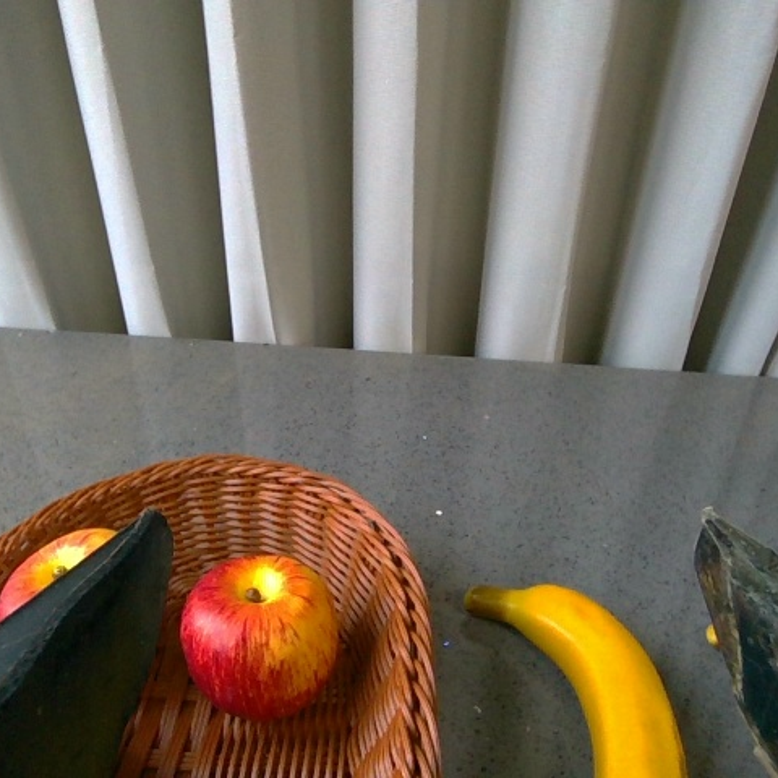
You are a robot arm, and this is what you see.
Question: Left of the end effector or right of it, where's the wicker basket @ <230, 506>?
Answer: Left

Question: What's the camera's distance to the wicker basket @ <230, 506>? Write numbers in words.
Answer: Forty centimetres

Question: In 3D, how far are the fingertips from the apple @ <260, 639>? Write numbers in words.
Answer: Twenty-one centimetres

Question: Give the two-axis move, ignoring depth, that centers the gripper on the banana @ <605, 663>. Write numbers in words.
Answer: Right eleven centimetres; down twenty-one centimetres

